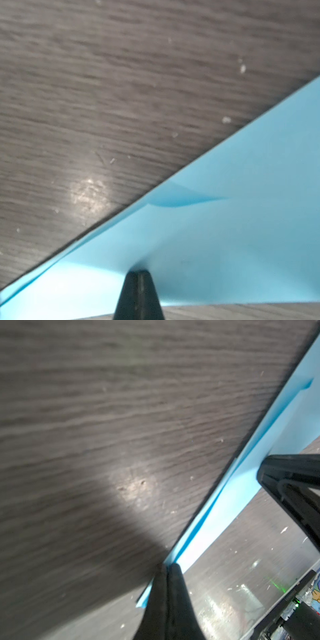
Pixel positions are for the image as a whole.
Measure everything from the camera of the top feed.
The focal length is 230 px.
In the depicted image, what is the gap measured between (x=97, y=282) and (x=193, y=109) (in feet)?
0.256

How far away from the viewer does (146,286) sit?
82 millimetres

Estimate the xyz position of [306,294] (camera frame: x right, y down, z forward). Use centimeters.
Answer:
(5.5, 4.7, 9.2)

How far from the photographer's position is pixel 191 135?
0.243 ft

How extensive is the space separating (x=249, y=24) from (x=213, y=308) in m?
0.101

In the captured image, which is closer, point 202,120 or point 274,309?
point 202,120

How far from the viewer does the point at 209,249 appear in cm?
8.8

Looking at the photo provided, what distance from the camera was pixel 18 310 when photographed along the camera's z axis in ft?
0.346

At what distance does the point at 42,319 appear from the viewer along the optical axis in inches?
4.22

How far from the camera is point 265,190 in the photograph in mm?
78

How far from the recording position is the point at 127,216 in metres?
0.085

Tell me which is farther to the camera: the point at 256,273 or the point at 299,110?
the point at 256,273

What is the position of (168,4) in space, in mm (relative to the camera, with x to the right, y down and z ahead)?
(2, -40, 61)

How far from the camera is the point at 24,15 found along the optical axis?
63mm

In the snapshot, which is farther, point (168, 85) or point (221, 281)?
point (221, 281)

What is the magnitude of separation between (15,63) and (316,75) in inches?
3.57
